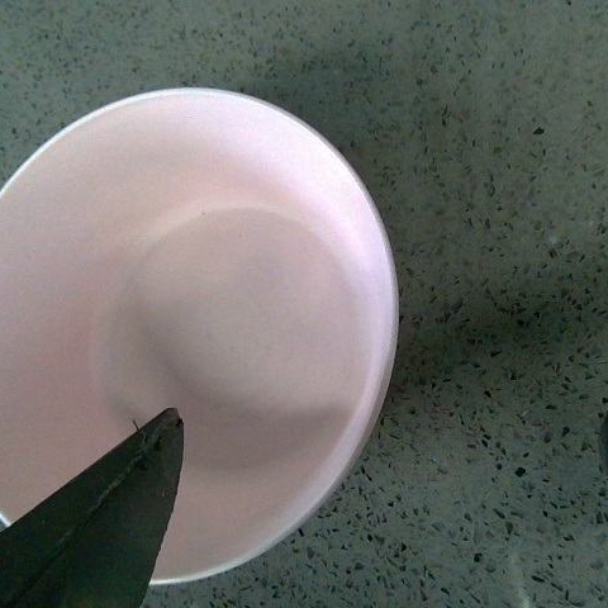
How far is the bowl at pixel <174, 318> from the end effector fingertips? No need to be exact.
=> 4 inches
